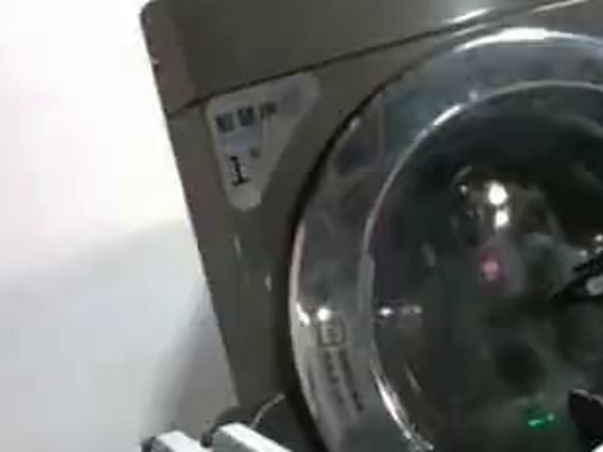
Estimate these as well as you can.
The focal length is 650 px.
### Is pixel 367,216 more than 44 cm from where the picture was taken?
yes

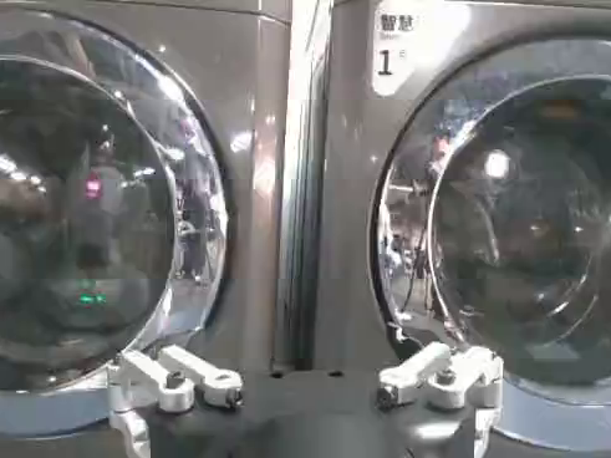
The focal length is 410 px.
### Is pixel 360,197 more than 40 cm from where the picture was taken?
yes

